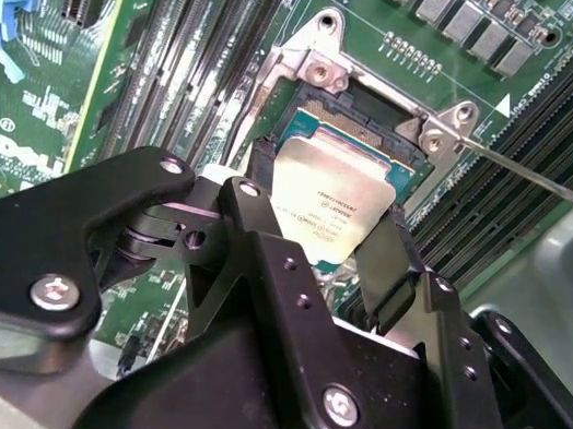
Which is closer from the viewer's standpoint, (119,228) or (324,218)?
(119,228)

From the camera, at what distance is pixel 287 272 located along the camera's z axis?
0.267 ft

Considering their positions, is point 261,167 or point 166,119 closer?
point 261,167

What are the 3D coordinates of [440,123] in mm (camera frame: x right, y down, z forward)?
(52, -31, 145)

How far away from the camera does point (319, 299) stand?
0.080m

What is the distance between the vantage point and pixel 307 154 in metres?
0.139

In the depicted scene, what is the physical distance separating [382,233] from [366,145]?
3.0cm

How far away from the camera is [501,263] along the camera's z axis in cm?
18.4

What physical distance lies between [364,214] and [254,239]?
0.238ft

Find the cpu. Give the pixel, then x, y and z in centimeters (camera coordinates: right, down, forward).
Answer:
(332, 192), at (1.6, -0.7, 14.7)

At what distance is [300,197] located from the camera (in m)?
0.148

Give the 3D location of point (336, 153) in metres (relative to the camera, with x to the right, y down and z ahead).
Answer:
(0.016, -0.020, 0.141)

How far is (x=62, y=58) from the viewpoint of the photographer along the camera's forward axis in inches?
5.64

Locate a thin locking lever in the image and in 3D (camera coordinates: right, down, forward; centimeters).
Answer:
(552, 188), at (6.9, -0.7, 11.1)

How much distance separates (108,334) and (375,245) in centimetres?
15.2

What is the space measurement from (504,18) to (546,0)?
0.041 feet

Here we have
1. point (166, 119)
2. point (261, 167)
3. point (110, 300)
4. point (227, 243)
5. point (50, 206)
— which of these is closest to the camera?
point (50, 206)

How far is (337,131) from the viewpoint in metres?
0.145

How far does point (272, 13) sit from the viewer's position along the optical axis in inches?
5.19
